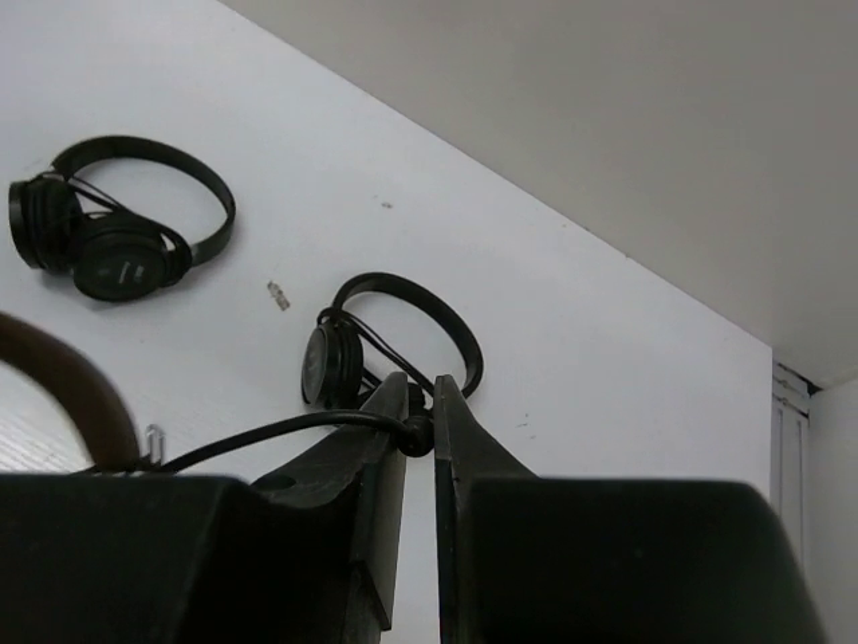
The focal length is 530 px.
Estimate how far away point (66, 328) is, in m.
0.40
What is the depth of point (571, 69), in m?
0.53
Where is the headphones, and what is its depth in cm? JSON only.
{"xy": [117, 258], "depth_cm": 38.7}
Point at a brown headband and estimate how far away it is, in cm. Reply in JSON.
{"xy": [90, 401], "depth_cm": 17.6}
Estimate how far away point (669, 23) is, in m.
0.46
